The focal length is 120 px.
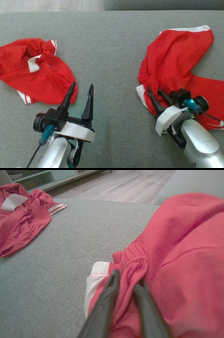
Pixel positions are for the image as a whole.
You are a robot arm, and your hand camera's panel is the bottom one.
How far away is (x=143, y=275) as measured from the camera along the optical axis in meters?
0.084

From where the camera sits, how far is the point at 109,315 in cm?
6.2

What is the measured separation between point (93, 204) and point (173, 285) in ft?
1.053

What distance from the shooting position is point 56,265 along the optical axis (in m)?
0.160

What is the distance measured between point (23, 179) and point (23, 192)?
1.886m

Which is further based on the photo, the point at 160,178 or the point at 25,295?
the point at 160,178

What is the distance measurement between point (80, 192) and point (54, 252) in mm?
1989

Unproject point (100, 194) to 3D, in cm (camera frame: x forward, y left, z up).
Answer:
(164.8, 15.5, 80.6)

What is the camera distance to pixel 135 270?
0.087m

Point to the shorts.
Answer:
[196,247]

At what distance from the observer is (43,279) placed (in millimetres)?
148

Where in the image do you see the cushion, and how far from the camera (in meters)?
[68, 239], 0.202 meters

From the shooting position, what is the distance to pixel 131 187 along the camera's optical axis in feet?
5.548

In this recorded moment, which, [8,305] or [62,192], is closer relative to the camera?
[8,305]

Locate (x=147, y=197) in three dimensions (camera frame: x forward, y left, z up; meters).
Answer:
(1.313, -0.406, 0.634)

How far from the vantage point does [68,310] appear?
0.112 meters

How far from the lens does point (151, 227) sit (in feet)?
0.385

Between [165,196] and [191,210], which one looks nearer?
[191,210]

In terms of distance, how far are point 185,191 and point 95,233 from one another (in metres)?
0.380
